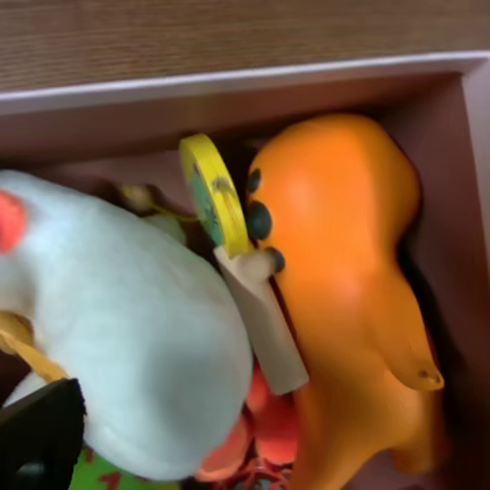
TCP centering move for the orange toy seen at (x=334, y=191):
Right 1.3 centimetres, then up 2.3 centimetres.
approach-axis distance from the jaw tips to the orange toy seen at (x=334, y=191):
7.2 centimetres.
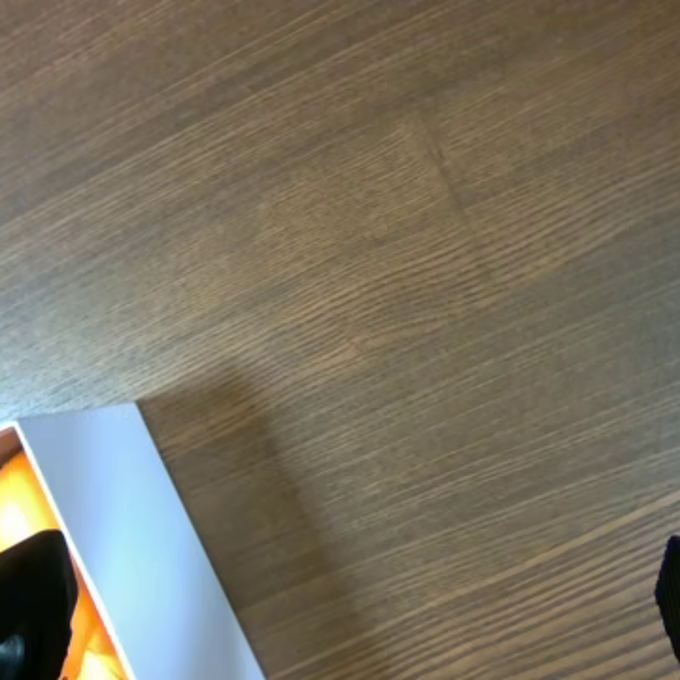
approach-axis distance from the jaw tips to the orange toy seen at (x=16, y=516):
12.6 centimetres.
